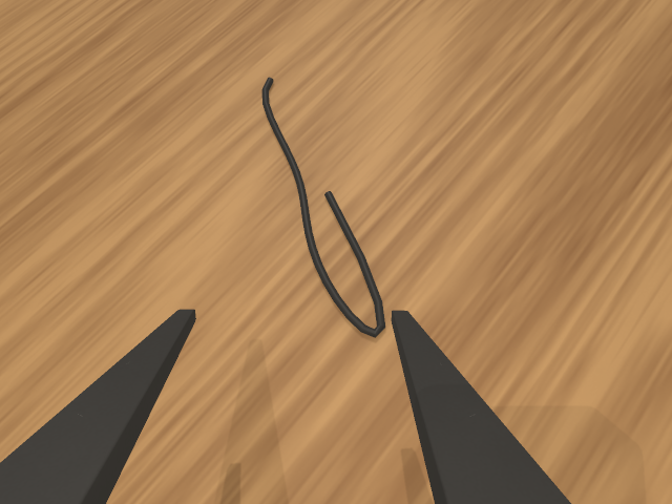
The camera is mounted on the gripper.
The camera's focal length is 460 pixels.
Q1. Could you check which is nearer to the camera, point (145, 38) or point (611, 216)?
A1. Point (611, 216).

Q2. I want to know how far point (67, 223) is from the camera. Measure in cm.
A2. 23.8 centimeters.

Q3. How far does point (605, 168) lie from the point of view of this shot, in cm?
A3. 22.6 centimeters.

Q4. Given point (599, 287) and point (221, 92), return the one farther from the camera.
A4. Point (221, 92).

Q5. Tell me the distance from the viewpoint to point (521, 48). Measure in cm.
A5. 26.3 centimeters.

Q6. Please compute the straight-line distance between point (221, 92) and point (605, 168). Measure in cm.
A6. 21.2 centimeters.

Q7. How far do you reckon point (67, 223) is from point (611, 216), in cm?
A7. 27.1 centimeters.

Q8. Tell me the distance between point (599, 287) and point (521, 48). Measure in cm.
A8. 14.7 centimeters.

